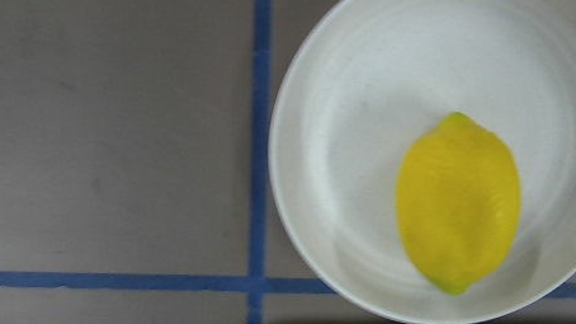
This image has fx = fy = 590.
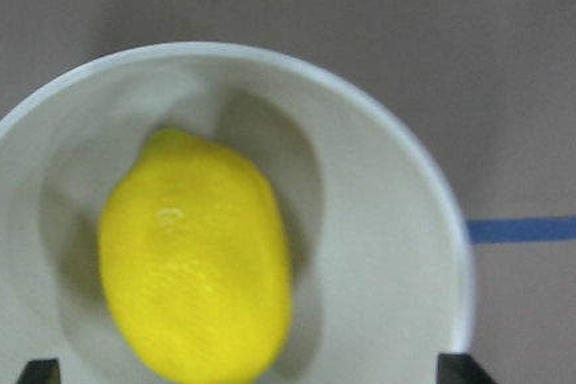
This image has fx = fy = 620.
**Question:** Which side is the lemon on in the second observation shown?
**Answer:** left

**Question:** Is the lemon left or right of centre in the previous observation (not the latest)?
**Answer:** right

